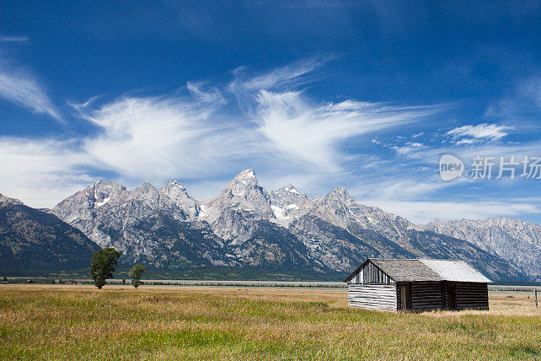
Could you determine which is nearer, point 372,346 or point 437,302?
point 372,346

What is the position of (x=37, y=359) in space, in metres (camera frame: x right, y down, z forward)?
(-7.12, 5.52, 11.95)

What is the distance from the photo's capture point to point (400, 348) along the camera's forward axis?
48.0ft

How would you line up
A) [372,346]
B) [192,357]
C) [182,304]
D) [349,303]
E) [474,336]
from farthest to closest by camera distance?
[349,303]
[182,304]
[474,336]
[372,346]
[192,357]

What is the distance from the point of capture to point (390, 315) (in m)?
31.3

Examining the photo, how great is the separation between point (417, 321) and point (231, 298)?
28542 mm

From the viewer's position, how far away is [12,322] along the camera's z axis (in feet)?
58.5

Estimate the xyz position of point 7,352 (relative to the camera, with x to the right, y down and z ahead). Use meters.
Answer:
(-8.45, 5.55, 12.59)

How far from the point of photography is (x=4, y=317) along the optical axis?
19.2 m

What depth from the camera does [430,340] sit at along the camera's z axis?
1702 centimetres

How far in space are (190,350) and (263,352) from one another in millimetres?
2634

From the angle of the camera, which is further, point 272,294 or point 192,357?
point 272,294

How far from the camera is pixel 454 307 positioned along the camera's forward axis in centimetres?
4070

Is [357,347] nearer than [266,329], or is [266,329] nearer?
[357,347]

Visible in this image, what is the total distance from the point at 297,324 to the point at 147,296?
27796 mm

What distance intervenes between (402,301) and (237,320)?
22.1m

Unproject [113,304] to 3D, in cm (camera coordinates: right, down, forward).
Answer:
(-1281, 1019, 3146)

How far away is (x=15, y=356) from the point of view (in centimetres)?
1226

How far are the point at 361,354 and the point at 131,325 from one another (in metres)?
11.1

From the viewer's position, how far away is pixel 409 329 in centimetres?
2089

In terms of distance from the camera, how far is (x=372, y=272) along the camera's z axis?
42.1 meters

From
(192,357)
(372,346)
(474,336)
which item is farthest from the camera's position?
(474,336)

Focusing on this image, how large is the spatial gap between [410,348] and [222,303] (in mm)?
24854
